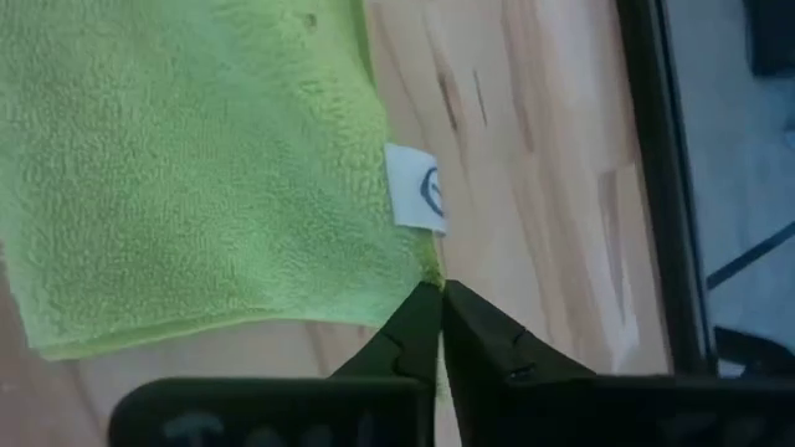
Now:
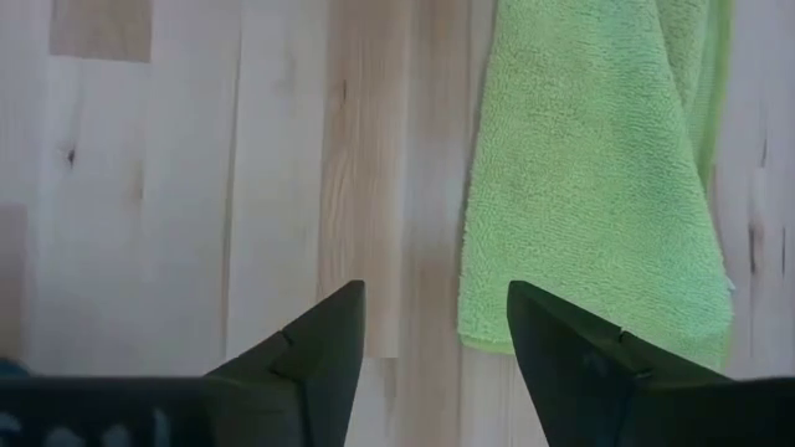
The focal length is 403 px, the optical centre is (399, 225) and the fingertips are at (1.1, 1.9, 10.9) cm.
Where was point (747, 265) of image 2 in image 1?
[447, 123]
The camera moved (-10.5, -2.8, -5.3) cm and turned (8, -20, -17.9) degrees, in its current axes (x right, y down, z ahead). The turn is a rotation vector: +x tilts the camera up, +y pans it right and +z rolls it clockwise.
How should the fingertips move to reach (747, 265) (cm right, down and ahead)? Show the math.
Same point in image 1: (447, 123)
Lens distortion: small
Without the rotation = (447, 123) rotated by (-8, 20, 17.9) degrees = (622, 217)
Shift in x = 622 − 747 = -125 px
Pixels from centre = 622 − 399 = 223 px
Depth = (focal length × move right − pixels from centre × move ahead) / shift = (403 × (-10.5) − 223 × (-5.3)) / (-125) = (-4231.5 − (-1181.9)) / (-125) = -3049.6 / (-125) = 24.4 cm
Right of the camera ≈ 21.3 cm
Down from the camera ≈ 2.4 cm
Offset = (right, down, depth) − fingertips = (21.3, 2.4, 24.4) − (1.1, 1.9, 10.9) = (20.2, 0.5, 13.5) cm
Would the fingertips close on that exact spot? no
